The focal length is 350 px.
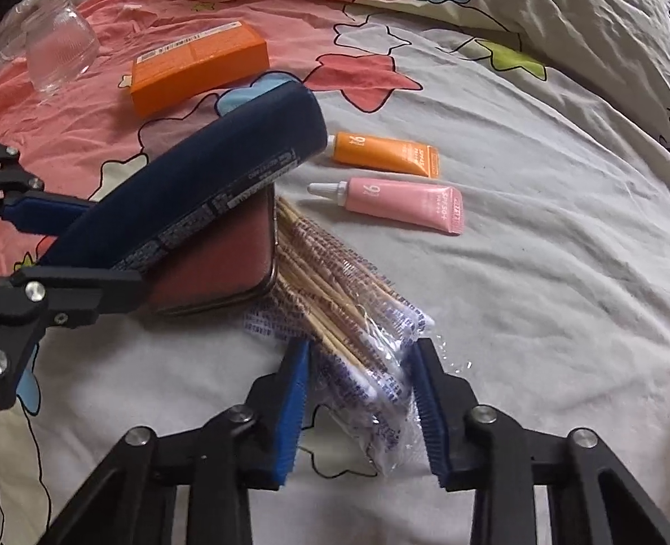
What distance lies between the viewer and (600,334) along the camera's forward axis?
128mm

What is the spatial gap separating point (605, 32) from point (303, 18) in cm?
27.9

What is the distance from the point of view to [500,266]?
0.147 meters

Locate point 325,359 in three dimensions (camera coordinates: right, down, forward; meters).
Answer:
(-0.004, 0.030, 0.118)

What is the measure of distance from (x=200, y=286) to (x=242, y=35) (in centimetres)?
19.4

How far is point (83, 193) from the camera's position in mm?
176

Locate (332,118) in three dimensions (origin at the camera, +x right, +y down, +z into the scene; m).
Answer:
(-0.003, -0.091, 0.192)

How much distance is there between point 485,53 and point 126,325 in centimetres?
31.8

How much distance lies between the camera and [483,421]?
0.236 ft

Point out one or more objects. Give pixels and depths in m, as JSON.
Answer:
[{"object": "bottle", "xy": [212, 191], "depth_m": 0.115}, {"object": "red-brown case", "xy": [224, 271], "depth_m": 0.129}, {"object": "orange box", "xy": [198, 64], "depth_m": 0.186}, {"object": "pink tube", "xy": [405, 203], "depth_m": 0.154}, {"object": "star-patterned bedspread", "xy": [556, 271], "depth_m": 0.144}, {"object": "orange tube", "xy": [388, 153], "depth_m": 0.169}]

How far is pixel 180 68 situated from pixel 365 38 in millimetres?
154

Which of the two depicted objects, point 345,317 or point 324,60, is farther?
point 324,60

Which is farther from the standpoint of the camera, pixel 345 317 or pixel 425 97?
pixel 425 97

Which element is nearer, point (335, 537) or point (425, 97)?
point (335, 537)

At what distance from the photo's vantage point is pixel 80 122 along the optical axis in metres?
0.209

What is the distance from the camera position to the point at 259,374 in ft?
0.423

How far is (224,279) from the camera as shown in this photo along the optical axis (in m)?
0.128

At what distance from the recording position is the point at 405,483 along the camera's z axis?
10.7 centimetres
